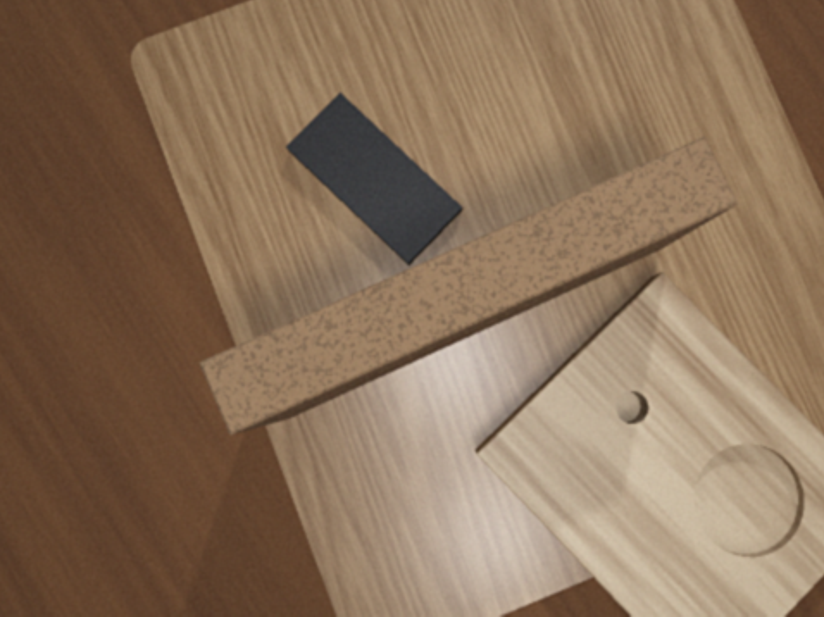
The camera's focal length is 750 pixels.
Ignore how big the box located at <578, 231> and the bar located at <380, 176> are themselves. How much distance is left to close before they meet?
1.4cm
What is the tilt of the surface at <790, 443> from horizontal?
0 degrees
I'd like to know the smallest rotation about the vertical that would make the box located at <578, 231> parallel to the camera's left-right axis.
24 degrees
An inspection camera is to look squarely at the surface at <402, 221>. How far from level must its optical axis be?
90 degrees
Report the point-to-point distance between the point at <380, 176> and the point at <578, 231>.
11.2cm
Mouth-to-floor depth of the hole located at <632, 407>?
1.3cm
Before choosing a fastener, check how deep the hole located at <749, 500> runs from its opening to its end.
0.6cm
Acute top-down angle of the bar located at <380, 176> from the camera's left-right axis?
44 degrees
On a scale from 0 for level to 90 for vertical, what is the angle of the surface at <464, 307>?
0 degrees
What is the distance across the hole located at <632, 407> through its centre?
1.3cm
